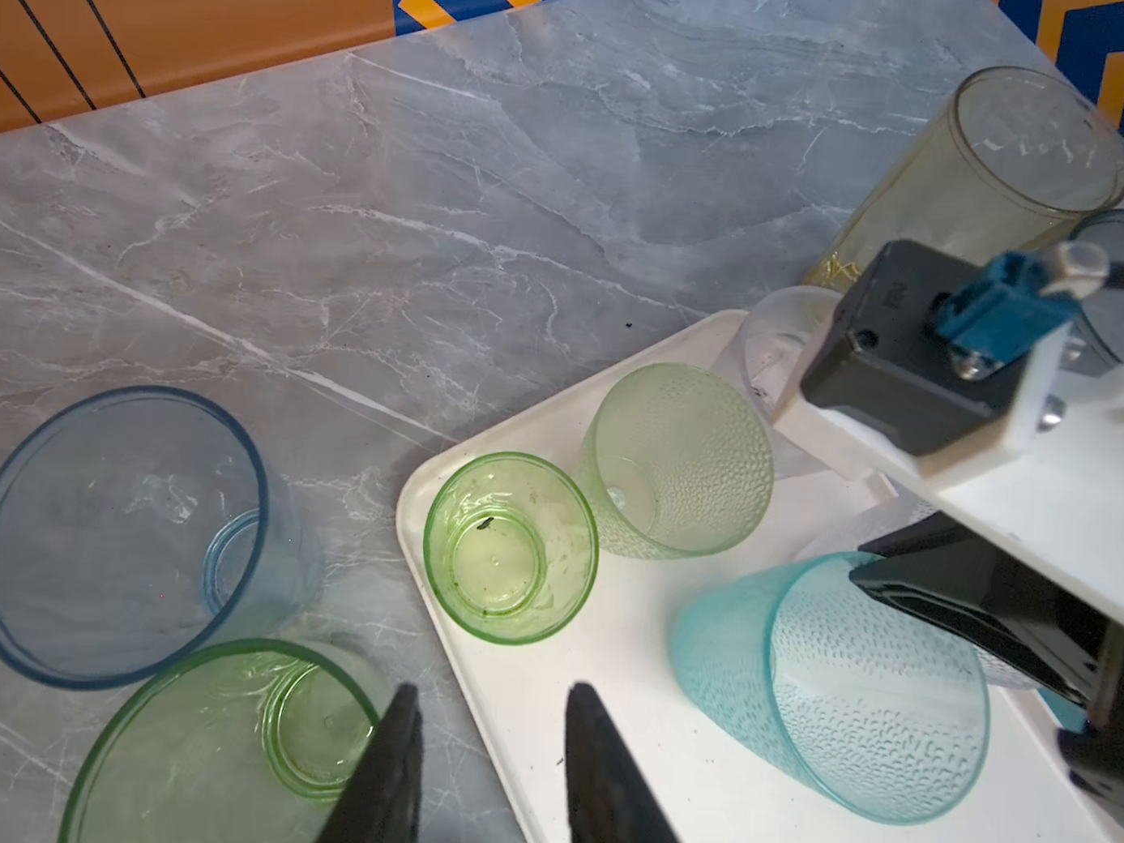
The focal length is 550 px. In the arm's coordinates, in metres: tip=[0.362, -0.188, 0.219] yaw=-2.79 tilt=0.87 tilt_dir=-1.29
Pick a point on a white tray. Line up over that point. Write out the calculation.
White tray: at (771, 842)
Going straight down, the gripper lands at: (457, 676)
Offset right in the picture ≈ 0.156 m
Offset up in the picture ≈ -0.072 m
Picture right, in the arm's axes = (cos(yaw), sin(yaw)) = (cos(-2.79), sin(-2.79)) = (-0.939, -0.344)
Picture up, in the arm's axes = (-sin(yaw), cos(yaw)) = (0.344, -0.939)
Move = offset right * picture right + offset up * picture up = 0.156 * (-0.939, -0.344) + (-0.072) * (0.344, -0.939) = (-0.171, 0.014) m
Target = tip + move = (0.362, -0.188) + (-0.171, 0.014) = (0.191, -0.174) m
Distance to move = sqrt((-0.171)^2 + 0.014^2) = 0.172 m
Lined up before moving (within 0.02 m)? 0.172 >= 0.02, so no
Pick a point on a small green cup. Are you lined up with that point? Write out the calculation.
Small green cup: at (512, 528)
Going straight down, the gripper lands at: (457, 676)
Offset right in the picture ≈ 0.029 m
Offset up in the picture ≈ 0.069 m
Picture right, in the arm's axes = (cos(yaw), sin(yaw)) = (cos(-2.79), sin(-2.79)) = (-0.939, -0.344)
Picture up, in the arm's axes = (-sin(yaw), cos(yaw)) = (0.344, -0.939)
Move = offset right * picture right + offset up * picture up = 0.029 * (-0.939, -0.344) + 0.069 * (0.344, -0.939) = (-0.003, -0.075) m
Target = tip + move = (0.362, -0.188) + (-0.003, -0.075) = (0.359, -0.263) m
Distance to move = sqrt((-0.003)^2 + (-0.075)^2) = 0.075 m
Lined up (within 0.02 m)? 0.075 >= 0.02, so no
